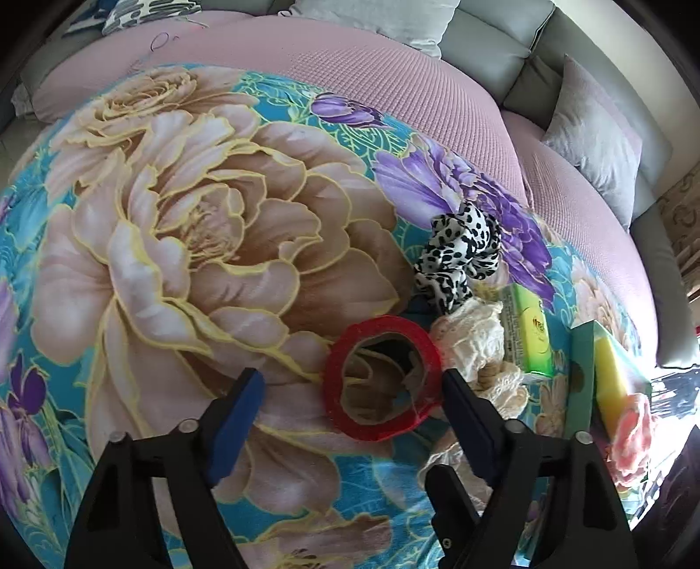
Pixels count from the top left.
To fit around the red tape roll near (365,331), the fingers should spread 5 centimeters.
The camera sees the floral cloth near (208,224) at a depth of 13 centimeters.
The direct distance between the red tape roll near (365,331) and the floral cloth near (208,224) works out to 11 centimeters.
